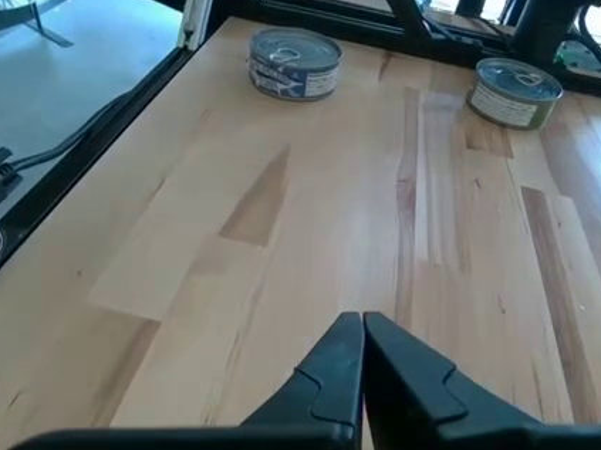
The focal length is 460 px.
Input: Is the silver-lidded can at [293, 58] more than 200 mm in width?
Output: No
Input: Where along the depth axis is the silver-lidded can at [293, 58], counting from the camera? A rough figure will do.
Output: The camera is separated from the silver-lidded can at [293, 58] by 405 mm.
